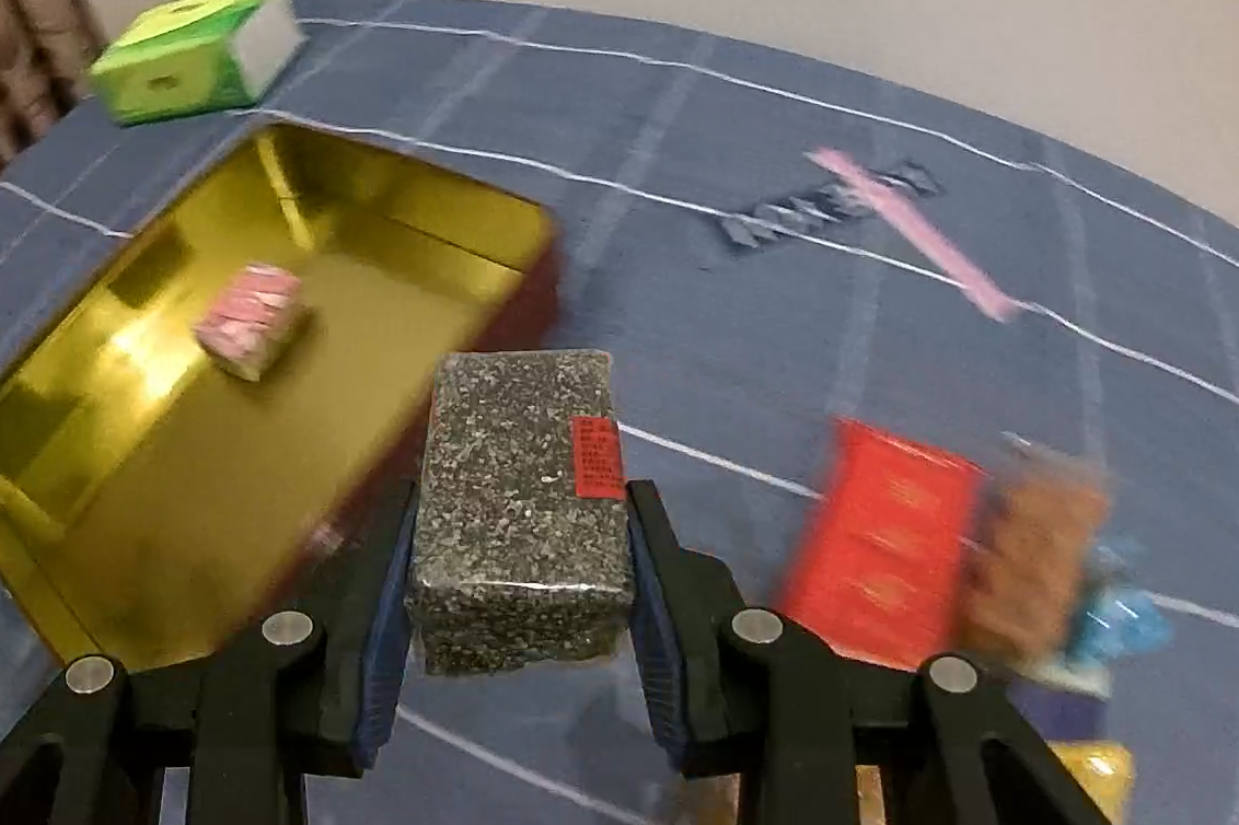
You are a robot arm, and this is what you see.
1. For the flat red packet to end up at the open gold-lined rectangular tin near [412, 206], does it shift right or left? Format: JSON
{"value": "left"}
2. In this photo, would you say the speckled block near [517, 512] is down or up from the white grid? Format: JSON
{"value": "up"}
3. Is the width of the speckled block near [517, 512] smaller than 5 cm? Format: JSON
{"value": true}
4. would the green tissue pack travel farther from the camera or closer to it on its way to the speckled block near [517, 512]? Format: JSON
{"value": "closer"}
